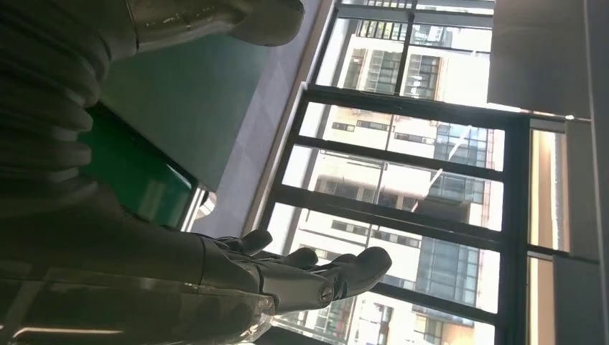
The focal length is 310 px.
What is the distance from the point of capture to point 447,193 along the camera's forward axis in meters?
2.29

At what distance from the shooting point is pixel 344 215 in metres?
2.39

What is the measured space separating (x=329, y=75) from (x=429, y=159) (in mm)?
1162

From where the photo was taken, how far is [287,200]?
2476 mm

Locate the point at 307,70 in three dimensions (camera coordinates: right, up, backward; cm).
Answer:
(3.0, 86.8, -254.0)

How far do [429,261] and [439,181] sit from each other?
603 mm

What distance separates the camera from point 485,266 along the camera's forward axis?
6.818 ft

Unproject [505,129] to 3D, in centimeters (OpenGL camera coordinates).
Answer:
(152.2, 35.2, -231.2)

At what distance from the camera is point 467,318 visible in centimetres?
201.2

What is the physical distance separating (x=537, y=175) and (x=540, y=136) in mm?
297

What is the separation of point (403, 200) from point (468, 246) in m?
0.54

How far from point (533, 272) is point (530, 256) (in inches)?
3.75

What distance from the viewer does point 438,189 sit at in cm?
231.5

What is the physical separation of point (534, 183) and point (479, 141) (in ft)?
1.51

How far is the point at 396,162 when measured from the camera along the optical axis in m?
2.44

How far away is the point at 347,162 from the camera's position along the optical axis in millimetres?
2557

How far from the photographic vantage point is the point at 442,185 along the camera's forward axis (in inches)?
91.25

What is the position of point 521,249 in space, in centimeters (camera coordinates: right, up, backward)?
(145.2, -48.3, -203.6)
